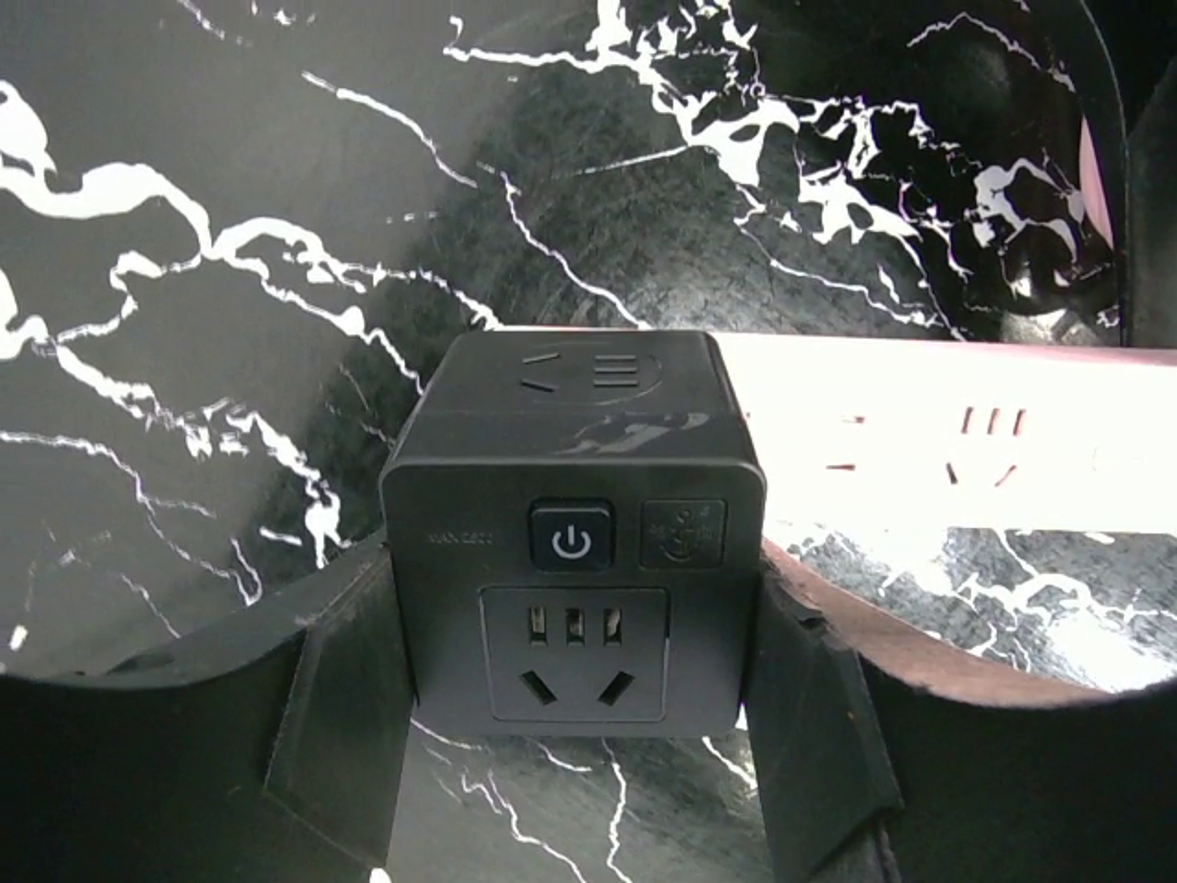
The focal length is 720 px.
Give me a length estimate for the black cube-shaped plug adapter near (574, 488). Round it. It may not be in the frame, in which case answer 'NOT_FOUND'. 8 cm, roughly.
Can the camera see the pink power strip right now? yes
